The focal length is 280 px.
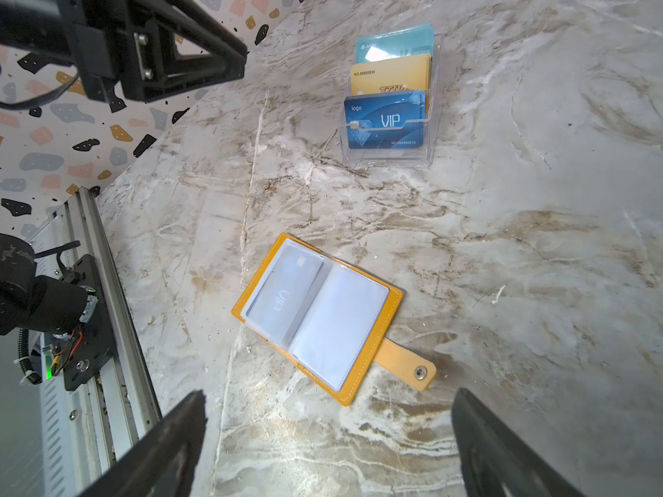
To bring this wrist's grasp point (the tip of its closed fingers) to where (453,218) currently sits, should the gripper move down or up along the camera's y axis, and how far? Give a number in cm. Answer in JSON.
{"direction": "up", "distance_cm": 7.7}

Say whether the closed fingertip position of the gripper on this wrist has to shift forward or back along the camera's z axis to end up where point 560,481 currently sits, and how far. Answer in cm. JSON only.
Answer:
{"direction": "back", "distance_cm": 3.5}

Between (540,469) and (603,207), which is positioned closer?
(540,469)

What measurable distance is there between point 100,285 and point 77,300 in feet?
0.139

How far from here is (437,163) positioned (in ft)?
1.003

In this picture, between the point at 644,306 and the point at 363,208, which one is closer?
the point at 644,306

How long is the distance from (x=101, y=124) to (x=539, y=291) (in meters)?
0.744

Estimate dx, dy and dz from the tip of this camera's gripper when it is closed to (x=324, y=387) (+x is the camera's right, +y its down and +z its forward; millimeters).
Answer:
(-4, 63, 148)

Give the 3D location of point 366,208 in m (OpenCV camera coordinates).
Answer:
(0.039, -0.041, 0.312)

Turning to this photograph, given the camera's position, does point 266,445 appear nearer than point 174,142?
Yes

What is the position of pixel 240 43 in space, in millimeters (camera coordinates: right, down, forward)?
(-74, -157, 225)

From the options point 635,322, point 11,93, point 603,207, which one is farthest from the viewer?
point 11,93

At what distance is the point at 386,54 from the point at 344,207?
16.9cm

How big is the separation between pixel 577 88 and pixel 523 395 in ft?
0.951

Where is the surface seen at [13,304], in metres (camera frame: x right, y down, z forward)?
(-0.343, 0.056, 0.299)

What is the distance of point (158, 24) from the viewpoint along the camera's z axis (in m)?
0.182

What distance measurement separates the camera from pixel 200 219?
1.315 ft

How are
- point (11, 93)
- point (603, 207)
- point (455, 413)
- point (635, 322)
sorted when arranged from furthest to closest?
1. point (11, 93)
2. point (603, 207)
3. point (635, 322)
4. point (455, 413)

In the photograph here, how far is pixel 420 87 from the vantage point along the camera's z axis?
0.300 m

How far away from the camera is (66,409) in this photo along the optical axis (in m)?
0.331

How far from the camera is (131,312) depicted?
1.208ft

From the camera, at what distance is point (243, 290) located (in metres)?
0.322

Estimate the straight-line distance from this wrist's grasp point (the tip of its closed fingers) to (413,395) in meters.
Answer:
0.156

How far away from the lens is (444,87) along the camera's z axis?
0.350 m

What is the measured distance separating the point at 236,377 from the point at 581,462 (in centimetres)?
27.2

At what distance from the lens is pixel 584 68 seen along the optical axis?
0.963 ft

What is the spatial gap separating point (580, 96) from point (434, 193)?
17.0cm
